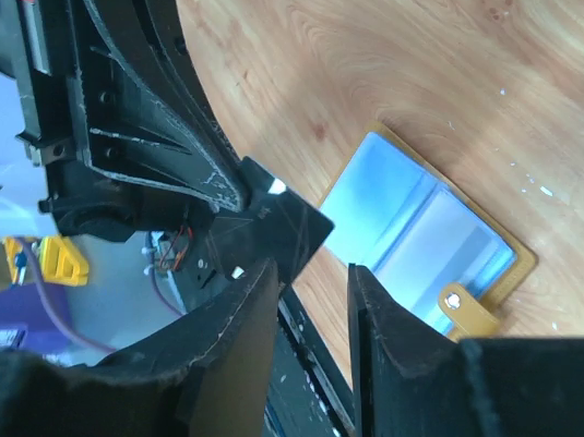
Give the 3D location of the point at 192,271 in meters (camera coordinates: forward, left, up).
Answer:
(0.537, 0.110, -0.060)

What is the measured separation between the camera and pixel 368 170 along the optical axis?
13.43 inches

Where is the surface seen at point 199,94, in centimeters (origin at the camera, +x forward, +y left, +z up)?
(22.4, 4.3, 5.9)

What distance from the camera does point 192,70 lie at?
22.5 centimetres

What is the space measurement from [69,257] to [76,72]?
626mm

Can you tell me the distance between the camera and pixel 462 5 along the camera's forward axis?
1.017 feet

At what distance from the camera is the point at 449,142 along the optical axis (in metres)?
0.31

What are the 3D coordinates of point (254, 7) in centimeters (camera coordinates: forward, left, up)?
(48.3, 3.7, 21.8)

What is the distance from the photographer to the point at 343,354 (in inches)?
14.74

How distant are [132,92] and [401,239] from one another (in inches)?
7.72

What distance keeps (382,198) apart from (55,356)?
73.5 centimetres

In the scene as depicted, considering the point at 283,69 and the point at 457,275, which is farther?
the point at 283,69

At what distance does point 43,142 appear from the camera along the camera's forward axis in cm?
22.7

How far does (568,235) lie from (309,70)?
259 mm

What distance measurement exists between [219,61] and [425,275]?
1.137ft

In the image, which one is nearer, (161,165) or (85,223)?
(161,165)

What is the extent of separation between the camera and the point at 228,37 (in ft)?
1.69

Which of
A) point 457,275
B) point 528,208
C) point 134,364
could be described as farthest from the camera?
point 457,275

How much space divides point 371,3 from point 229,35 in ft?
0.65

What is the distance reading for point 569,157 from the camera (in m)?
0.26

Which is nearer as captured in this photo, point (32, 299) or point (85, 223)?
point (85, 223)

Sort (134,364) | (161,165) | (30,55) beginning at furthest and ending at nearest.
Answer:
(161,165) > (30,55) > (134,364)

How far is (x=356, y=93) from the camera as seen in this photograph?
1.236 ft
